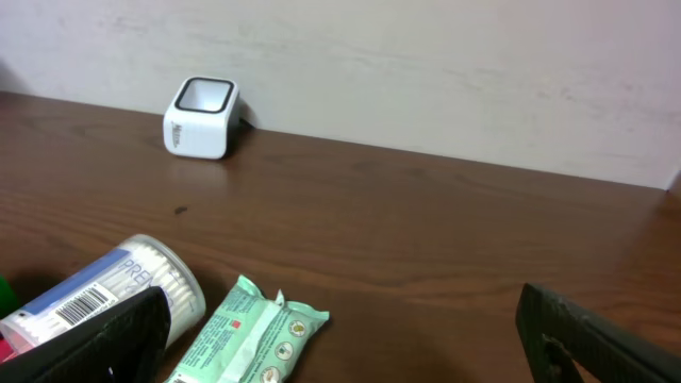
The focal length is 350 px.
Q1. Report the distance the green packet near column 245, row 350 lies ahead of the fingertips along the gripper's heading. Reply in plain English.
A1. The green packet near column 245, row 350 is 9.2 centimeters ahead.

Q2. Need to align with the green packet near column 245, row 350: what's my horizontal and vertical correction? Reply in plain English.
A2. 6.2 centimeters left and 12.1 centimeters down should do it.

